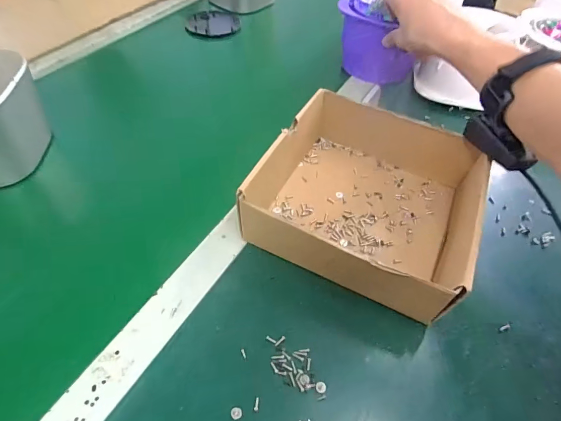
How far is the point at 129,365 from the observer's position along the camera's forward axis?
29.4cm

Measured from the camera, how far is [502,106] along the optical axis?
0.316 m

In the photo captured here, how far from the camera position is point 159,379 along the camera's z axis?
287 millimetres

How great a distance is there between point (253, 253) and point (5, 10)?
2.186ft

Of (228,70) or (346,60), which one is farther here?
(228,70)

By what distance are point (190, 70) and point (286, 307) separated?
1.979 ft

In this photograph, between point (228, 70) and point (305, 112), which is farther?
point (228, 70)

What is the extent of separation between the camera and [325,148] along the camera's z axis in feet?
1.535

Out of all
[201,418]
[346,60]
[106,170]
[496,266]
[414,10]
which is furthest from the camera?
[106,170]

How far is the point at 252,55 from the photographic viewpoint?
78.8cm

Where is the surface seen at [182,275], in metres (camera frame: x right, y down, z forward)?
(-0.094, 0.063, 0.350)

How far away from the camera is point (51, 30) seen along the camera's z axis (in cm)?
64.3

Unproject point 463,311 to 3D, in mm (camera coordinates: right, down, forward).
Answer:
(172, 95, 342)

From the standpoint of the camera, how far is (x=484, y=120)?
363 millimetres

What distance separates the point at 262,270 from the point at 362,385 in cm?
13.4

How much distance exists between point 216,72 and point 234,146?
6.35 inches

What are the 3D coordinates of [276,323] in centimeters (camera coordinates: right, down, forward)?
(-0.3, 10.1, 32.3)

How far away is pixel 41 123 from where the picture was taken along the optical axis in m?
0.436

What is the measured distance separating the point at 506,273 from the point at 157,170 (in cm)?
64.8

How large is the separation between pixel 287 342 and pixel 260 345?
0.024 m

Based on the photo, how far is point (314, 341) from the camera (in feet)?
1.030

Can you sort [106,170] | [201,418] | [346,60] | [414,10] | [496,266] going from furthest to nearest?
[106,170]
[346,60]
[414,10]
[496,266]
[201,418]

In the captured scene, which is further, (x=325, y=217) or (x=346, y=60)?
(x=346, y=60)
